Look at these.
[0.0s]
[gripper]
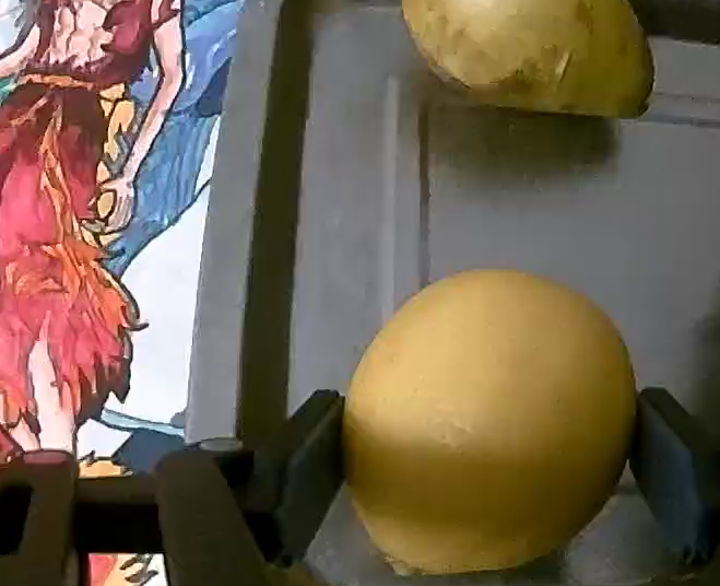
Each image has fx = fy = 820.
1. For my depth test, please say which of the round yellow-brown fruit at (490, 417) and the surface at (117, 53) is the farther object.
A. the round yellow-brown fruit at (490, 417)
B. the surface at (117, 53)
B
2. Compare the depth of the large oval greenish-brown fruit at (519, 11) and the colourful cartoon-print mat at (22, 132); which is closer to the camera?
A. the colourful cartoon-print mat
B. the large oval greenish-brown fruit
B
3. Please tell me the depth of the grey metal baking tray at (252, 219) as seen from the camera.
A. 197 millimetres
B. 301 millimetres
A
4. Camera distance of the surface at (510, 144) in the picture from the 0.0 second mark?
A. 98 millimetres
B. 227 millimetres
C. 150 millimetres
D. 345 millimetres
B
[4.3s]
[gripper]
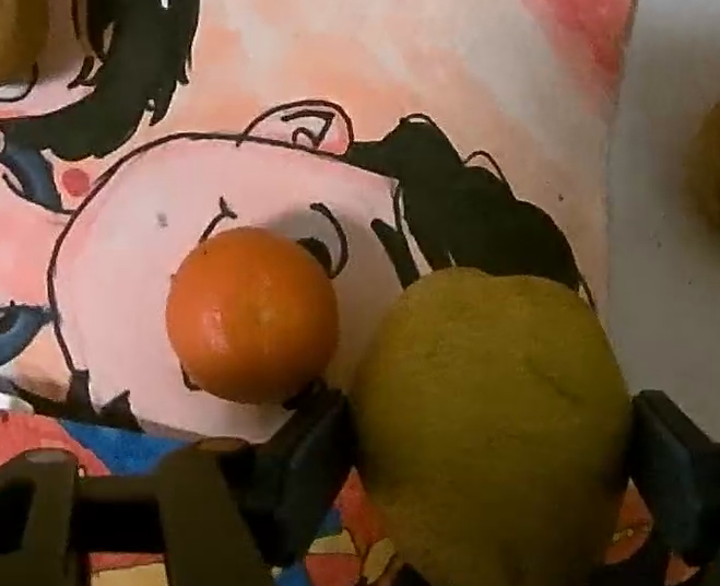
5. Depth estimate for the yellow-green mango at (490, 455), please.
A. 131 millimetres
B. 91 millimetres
A
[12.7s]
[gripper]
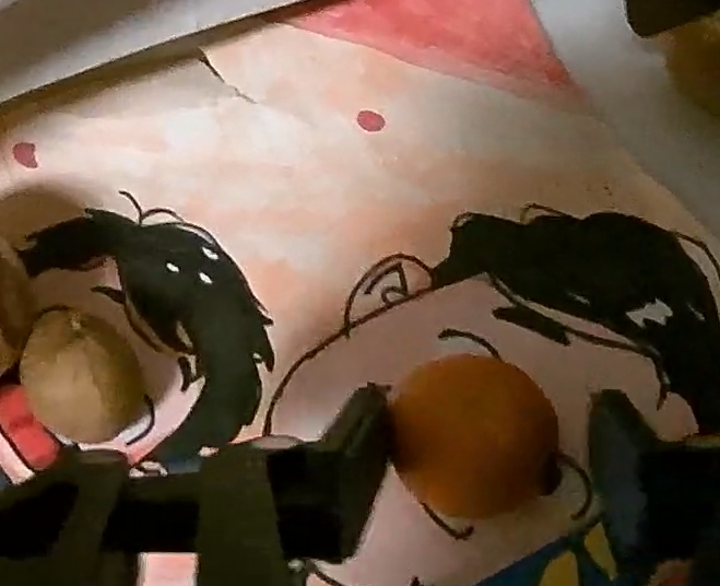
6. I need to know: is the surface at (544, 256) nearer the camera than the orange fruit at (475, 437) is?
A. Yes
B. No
B
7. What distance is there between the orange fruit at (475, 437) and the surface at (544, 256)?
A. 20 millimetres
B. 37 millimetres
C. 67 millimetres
C
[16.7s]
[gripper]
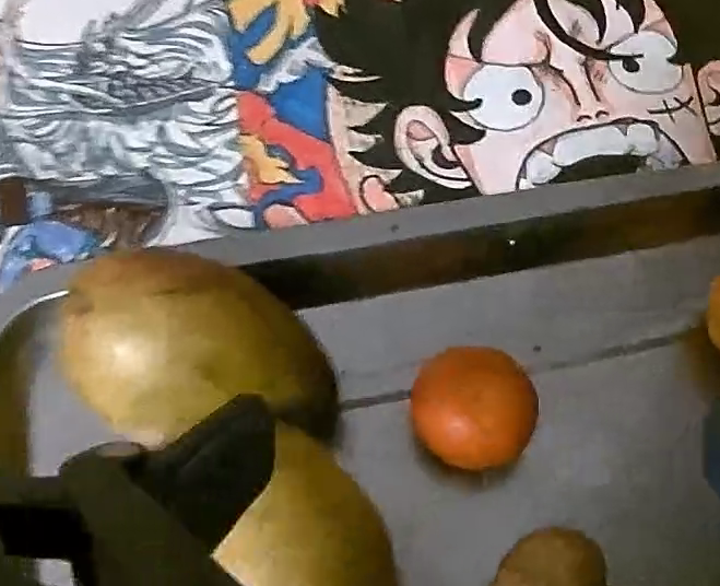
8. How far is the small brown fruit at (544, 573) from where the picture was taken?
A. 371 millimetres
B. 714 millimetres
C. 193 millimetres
C
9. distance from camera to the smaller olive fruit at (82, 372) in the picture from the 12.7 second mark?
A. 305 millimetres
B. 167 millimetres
B
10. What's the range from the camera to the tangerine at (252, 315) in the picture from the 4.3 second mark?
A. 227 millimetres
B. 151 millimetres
B
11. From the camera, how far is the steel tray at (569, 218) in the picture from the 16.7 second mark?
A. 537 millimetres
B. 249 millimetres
B
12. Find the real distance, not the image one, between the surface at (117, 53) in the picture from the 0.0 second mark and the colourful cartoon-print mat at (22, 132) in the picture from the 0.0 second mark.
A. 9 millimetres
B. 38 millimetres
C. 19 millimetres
B
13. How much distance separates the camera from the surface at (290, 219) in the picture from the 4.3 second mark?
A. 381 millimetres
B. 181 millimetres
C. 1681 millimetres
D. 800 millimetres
B
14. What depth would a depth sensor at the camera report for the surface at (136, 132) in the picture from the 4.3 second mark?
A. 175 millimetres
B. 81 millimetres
A
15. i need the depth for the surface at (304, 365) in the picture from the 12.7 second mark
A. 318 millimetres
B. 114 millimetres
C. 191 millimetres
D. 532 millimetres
C
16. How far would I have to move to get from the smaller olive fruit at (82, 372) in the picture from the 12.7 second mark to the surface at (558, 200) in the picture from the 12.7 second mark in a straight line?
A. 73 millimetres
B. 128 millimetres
B
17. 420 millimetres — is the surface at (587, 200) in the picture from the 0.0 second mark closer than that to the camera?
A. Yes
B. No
A
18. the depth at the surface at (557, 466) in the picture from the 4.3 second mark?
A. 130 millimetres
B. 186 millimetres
A
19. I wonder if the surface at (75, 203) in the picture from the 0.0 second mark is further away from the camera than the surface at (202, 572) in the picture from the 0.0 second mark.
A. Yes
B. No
A
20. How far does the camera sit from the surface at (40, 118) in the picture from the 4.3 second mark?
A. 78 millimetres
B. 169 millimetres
B
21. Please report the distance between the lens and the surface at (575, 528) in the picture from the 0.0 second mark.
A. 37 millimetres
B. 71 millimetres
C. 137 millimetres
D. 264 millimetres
C
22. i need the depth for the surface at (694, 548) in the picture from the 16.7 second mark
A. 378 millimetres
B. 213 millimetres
B
